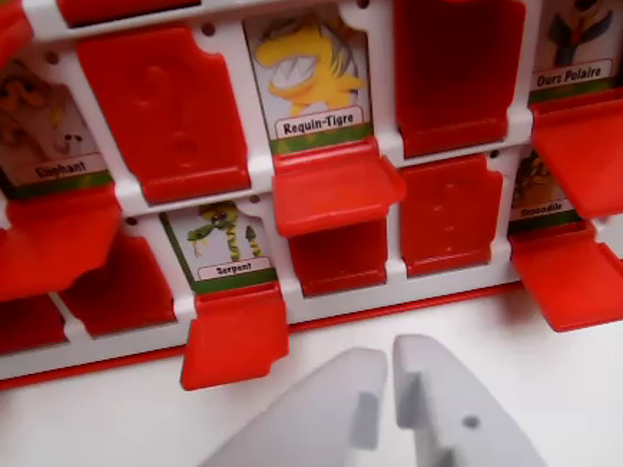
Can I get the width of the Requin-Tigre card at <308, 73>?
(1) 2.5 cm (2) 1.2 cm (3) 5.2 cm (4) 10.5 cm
1

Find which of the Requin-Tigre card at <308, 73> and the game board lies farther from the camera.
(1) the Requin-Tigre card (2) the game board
2

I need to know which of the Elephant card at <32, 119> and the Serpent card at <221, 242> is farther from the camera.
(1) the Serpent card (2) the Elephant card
1

